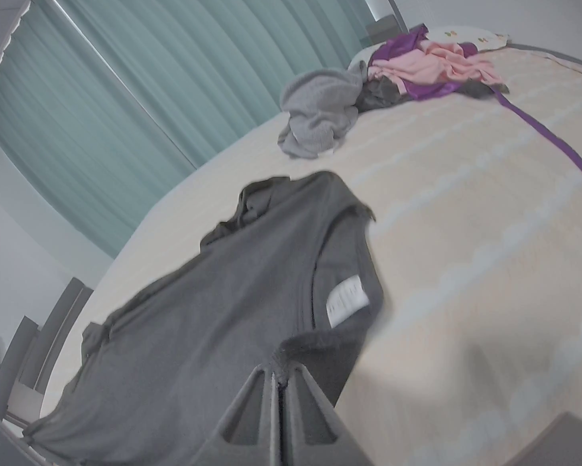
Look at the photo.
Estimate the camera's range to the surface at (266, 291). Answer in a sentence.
Measured from the camera, the surface at (266, 291) is 17.0 cm away.
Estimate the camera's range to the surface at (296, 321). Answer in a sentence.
In this image, the depth of the surface at (296, 321) is roughly 13.7 cm.
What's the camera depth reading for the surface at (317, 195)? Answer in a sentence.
The depth at the surface at (317, 195) is 22.6 cm.
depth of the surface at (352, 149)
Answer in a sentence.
The camera's distance to the surface at (352, 149) comes out to 29.4 cm.
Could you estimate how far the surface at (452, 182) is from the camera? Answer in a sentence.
Seen from the camera, the surface at (452, 182) lies at a depth of 15.9 cm.
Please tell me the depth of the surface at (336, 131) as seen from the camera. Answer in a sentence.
The distance between the lens and the surface at (336, 131) is 33.8 cm.
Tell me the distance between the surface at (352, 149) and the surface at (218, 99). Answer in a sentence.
Measured in 3D, the distance from the surface at (352, 149) to the surface at (218, 99) is 141.6 cm.
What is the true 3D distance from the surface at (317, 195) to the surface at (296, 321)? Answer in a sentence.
The direct distance between the surface at (317, 195) and the surface at (296, 321) works out to 13.8 cm.
